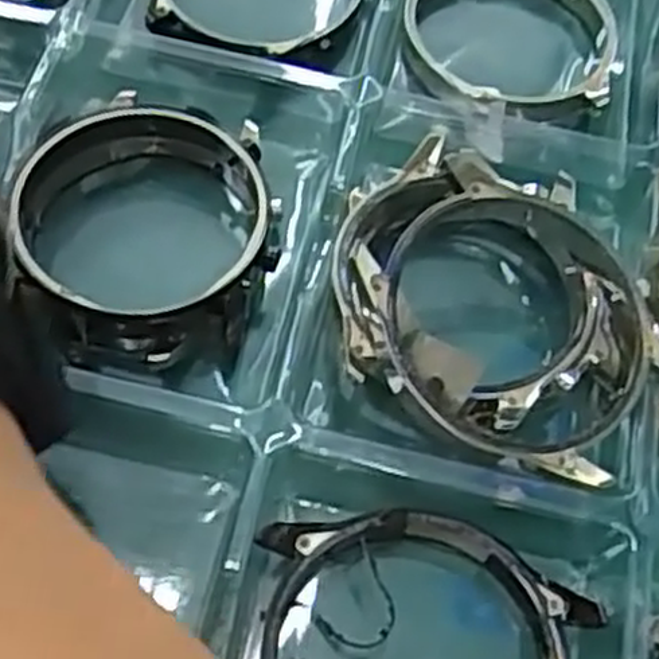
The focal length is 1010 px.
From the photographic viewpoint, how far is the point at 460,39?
225mm

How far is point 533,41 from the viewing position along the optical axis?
227mm

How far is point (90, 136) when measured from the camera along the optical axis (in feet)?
0.62

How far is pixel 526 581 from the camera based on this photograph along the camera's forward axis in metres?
0.16

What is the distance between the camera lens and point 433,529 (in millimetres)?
164

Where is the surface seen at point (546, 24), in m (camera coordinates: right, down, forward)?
(0.050, -0.070, 0.229)

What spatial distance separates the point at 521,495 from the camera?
0.554ft

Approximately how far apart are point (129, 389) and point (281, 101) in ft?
0.25

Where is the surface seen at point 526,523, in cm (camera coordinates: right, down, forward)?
(3.3, 3.2, 16.9)

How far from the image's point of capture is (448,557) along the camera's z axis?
0.17 m

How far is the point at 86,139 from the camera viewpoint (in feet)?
0.62

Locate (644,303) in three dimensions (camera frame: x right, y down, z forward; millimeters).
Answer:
(54, -5, 174)

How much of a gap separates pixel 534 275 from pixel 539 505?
0.180 ft

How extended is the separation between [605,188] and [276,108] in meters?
0.07

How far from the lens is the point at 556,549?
6.70 inches

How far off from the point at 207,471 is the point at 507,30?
0.403ft

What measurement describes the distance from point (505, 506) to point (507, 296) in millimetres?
55
